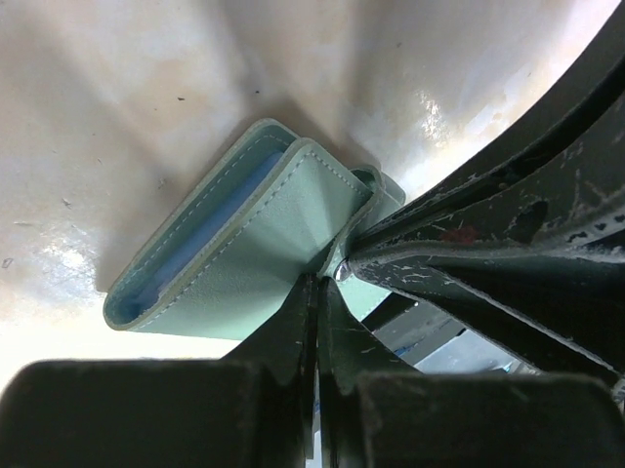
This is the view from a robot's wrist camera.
Tell me the distance between the camera and point (94, 264). (Unit: cm)
Maybe 11.4cm.
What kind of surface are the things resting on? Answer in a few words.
A light, stained, shiny surface
Point (270, 253) is how far from the camera? (Unit: cm)
Looks like 12.3cm.
Which is the more faraway one, the green wallet located at (227, 263) or point (28, 156)?
I think the green wallet located at (227, 263).
Straight-line distance, the green wallet located at (227, 263) to point (270, 253)? (Unit: cm)
Around 1.4cm, point to point.
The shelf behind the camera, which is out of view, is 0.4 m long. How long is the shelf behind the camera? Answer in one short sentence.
The shelf is 0.4 m long.
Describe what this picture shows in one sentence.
Dark gripper fingers are close to a pale green wallet-like item with stitched edges, next to a worn black item, on a light, stained surface.
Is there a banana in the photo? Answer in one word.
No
